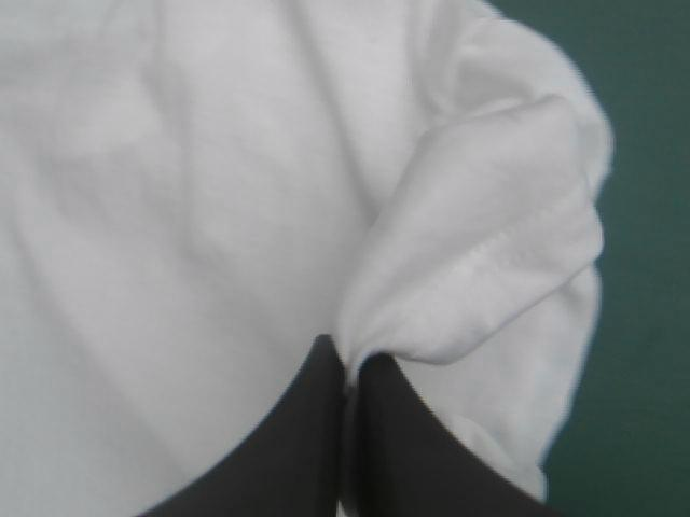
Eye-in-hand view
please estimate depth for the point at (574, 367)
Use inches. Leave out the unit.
7.3

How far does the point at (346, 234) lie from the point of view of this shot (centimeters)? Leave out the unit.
20.2

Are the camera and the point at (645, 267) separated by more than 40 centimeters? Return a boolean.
false

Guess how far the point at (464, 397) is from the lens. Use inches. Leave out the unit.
7.1

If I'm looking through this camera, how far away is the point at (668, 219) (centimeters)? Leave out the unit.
18.0

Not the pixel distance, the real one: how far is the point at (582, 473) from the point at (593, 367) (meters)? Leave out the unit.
0.037

